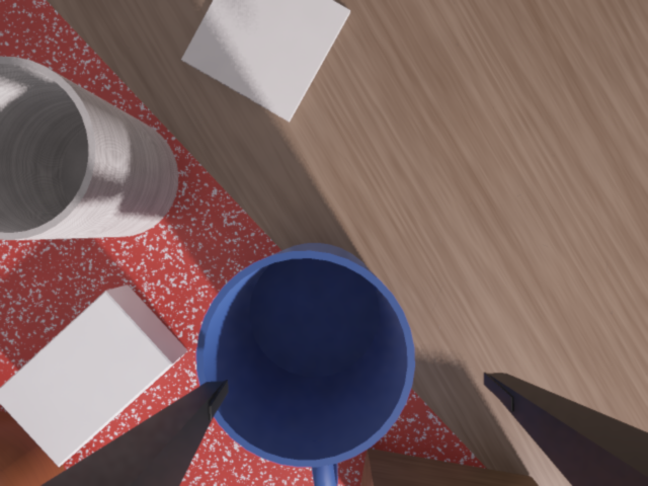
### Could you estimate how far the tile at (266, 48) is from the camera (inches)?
9.2 in

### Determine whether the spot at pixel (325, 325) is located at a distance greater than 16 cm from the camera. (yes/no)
Yes

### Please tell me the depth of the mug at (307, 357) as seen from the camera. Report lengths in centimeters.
23.8 cm

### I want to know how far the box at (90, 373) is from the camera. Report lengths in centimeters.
21.9 cm

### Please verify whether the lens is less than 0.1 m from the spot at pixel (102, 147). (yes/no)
No

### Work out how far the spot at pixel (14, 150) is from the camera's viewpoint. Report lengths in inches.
7.9 in

